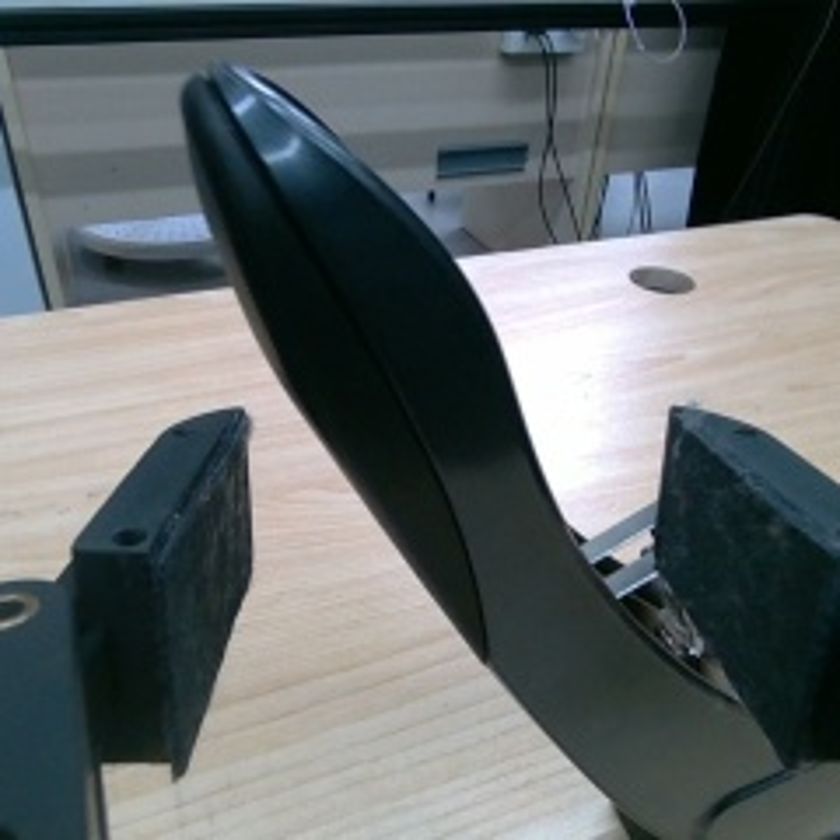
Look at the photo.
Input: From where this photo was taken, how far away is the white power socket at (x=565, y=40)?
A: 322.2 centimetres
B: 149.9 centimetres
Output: B: 149.9 centimetres
